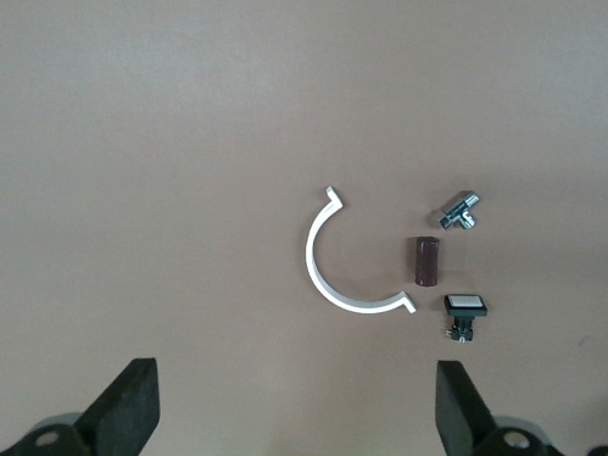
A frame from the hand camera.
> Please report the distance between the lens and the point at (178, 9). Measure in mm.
Around 582 mm.
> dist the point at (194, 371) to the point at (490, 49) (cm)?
Roughly 59.6 cm in a straight line.
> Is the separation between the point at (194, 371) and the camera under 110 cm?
yep
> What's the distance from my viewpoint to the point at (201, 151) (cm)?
62.4 cm, roughly.
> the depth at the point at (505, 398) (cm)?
Somewhere near 67.3 cm.
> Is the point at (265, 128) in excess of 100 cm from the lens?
nope
